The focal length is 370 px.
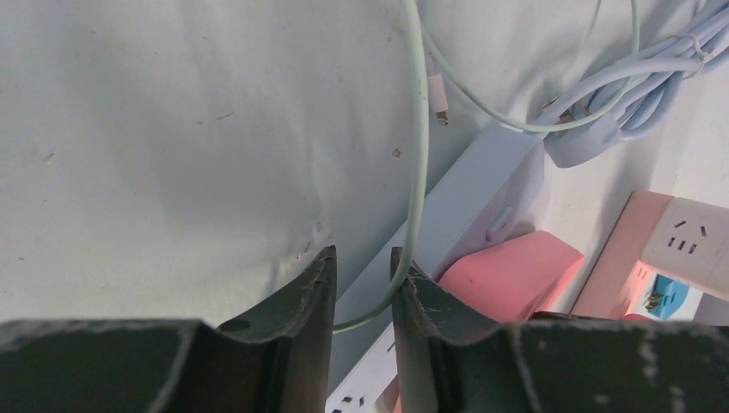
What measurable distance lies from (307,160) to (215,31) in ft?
0.172

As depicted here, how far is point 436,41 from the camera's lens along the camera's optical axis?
0.515 ft

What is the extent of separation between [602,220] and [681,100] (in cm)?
12.4

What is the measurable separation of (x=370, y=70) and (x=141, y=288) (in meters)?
0.114

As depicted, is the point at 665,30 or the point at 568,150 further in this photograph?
the point at 665,30

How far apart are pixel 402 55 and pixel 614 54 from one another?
0.165 meters

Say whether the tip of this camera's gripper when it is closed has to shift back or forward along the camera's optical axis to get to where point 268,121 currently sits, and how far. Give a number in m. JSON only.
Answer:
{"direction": "back", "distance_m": 0.019}

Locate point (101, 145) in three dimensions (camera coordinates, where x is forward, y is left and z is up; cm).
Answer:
(10.7, 7.8, 1.8)

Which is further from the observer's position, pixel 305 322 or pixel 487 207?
pixel 487 207

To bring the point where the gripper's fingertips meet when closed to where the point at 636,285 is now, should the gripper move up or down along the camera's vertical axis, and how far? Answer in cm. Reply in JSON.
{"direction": "down", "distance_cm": 4.6}

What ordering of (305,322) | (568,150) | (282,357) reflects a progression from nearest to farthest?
1. (282,357)
2. (305,322)
3. (568,150)

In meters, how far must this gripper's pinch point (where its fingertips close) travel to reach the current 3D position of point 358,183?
0.031

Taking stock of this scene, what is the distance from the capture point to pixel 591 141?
0.190 metres

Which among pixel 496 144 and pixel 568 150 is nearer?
pixel 496 144

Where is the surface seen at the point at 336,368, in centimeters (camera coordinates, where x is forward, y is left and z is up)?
(14.6, 1.2, -6.4)

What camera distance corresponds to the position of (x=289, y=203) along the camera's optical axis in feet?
0.476

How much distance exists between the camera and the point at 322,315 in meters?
0.098

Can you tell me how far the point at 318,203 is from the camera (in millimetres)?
152

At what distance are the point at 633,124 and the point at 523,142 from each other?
0.115m

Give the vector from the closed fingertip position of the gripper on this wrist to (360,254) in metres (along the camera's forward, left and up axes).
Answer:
(0.023, 0.001, -0.003)

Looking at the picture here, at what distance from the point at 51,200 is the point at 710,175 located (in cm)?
55.4

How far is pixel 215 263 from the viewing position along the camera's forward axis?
136 millimetres

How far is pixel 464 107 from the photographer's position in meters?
0.178

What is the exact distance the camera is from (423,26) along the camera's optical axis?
15.0cm

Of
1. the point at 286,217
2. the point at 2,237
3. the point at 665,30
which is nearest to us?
the point at 2,237

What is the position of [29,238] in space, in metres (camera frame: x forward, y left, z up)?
(0.105, 0.097, -0.009)

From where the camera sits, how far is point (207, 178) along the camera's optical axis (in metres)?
0.126
